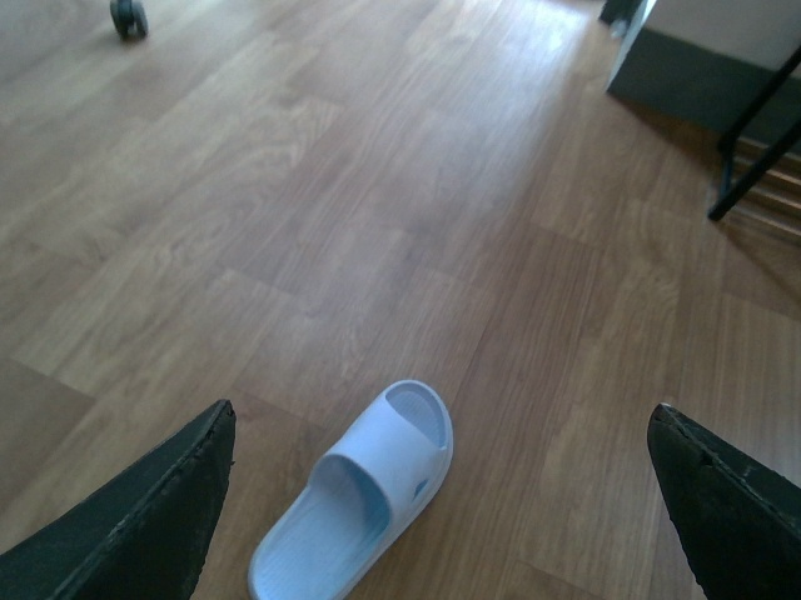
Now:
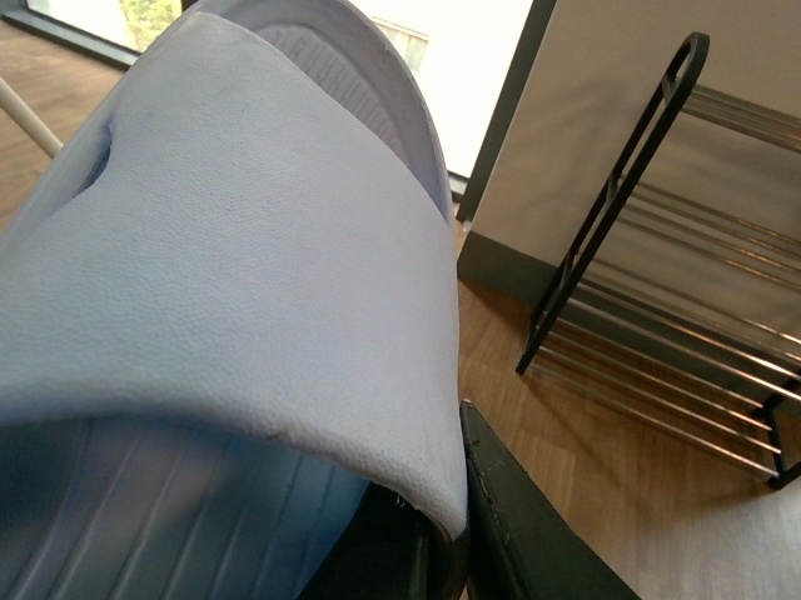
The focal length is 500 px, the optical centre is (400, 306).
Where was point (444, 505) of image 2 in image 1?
moved
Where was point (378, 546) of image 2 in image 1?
on the gripper
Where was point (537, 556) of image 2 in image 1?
on the gripper
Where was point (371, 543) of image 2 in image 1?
on the gripper
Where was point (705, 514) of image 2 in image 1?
out of view
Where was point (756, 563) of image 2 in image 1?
out of view
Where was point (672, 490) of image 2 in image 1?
out of view
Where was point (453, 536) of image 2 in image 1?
on the gripper
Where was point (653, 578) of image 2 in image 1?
out of view
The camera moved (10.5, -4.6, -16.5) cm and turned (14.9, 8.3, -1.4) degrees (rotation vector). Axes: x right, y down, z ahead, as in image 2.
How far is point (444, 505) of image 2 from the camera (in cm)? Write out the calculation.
Same point in image 1: it moved, so can't triangulate
Depth by eye: about 6.6 cm
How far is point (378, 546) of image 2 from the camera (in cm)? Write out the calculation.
Same point in image 1: it moves with the camera, so can't triangulate
Depth by eye: about 6.1 cm
